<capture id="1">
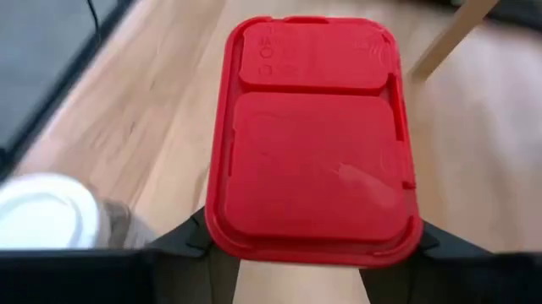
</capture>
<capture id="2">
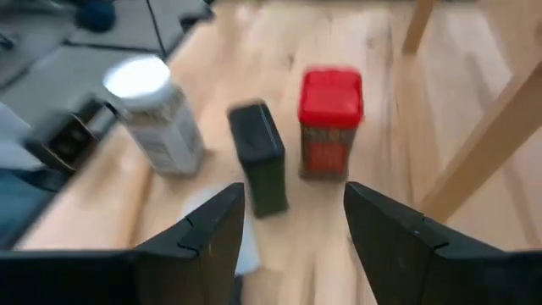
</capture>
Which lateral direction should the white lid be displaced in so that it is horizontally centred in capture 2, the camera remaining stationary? right
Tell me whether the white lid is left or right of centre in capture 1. left
